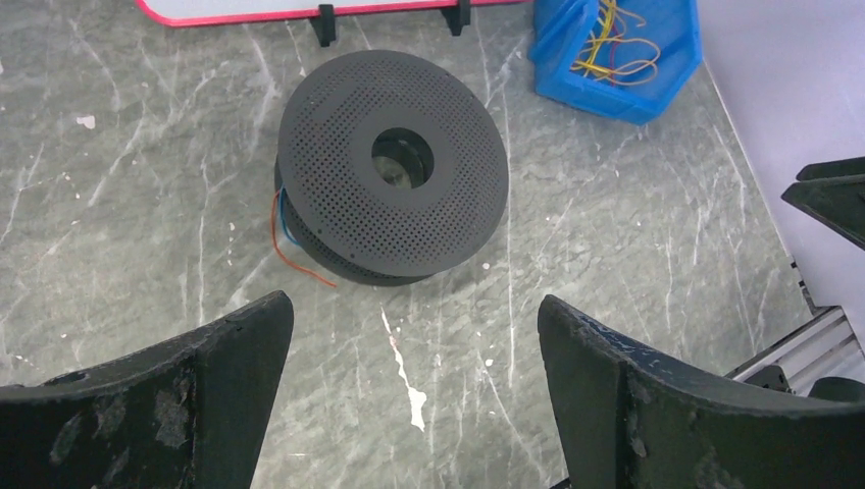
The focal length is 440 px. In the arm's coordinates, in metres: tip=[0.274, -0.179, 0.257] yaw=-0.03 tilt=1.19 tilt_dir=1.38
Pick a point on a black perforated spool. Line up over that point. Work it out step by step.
Black perforated spool: at (394, 168)
Where the gripper would land: (312, 338)
Gap right in the picture ≈ 0.064 m
Gap up in the picture ≈ 0.167 m
Picture right, in the arm's axes = (cos(yaw), sin(yaw)) = (cos(-0.03), sin(-0.03)) = (1.000, -0.030)
Picture up, in the arm's axes = (-sin(yaw), cos(yaw)) = (0.030, 1.000)
Move = gap right × picture right + gap up × picture up = 0.064 × (1.000, -0.030) + 0.167 × (0.030, 1.000) = (0.069, 0.165) m
New position = tip + move = (0.274, -0.179) + (0.069, 0.165) = (0.343, -0.014) m
Length of the move = √(0.069² + 0.165²) = 0.179 m
Lined up already (within 0.02 m)? 0.179 ≥ 0.02, so no
